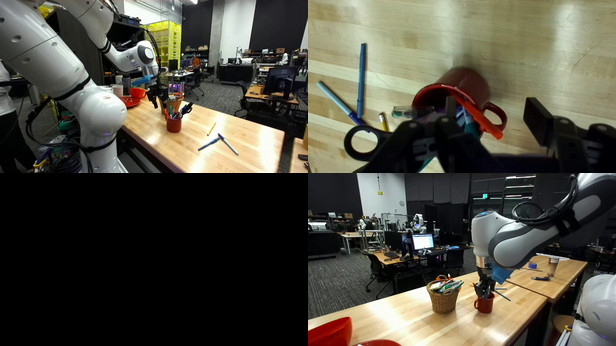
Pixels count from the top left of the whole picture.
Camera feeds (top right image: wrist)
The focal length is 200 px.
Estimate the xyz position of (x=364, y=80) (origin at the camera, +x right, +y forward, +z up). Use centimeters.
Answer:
(-17.5, 35.3, 1.1)

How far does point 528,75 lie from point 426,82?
0.503 ft

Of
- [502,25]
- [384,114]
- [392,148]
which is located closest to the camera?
[392,148]

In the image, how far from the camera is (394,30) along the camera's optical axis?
29.8cm

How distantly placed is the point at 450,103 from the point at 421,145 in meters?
0.044

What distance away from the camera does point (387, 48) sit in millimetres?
314

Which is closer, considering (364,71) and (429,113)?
(429,113)

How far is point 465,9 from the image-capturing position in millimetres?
257

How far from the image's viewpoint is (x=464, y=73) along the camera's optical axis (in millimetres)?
264

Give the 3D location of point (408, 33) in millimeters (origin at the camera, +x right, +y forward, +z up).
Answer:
(-80, 294, 79)

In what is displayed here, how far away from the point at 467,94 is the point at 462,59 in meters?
0.086

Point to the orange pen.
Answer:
(478, 116)

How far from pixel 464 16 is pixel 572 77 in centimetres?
15.8

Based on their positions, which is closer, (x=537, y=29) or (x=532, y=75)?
(x=537, y=29)

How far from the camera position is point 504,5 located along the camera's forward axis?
243 mm

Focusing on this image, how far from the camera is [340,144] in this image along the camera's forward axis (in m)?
0.449

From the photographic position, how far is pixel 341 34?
0.328 metres

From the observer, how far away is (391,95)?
34.9cm
